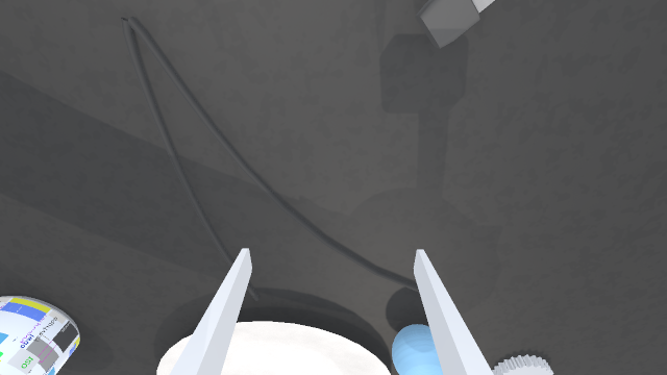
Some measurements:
Prompt: quick check: the ball left or right of the tool tip
Answer in a sentence.
Response: From the hand's current position, the ball is to the right.

Prompt: How far do I shift left or right to line up with the plug, in mm? Answer in a sentence.
Response: Taken left-right from the claw, the plug is located 49mm to the right.

Prompt: L/R offset to the point at (356, 361) from the tips, in mm? Answer in a sentence.
Response: Compared with the fingertips, the point at (356, 361) sits off to the side by 20mm to the right.

Prompt: Does the direction the gripper faces take it within 40mm of the point at (402, 47)?
Response: no

Prompt: Is the point at (418, 218) to the gripper's left or to its right? Answer in a sentence.
Response: Aligning the TCP with the point at (418, 218) requires a shift to the right.

Prompt: Please tell me the depth of the ball as seen from the camera. Measure in mm. Answer in a sentence.
Response: Along the camera's viewing axis, the ball is 217mm out.

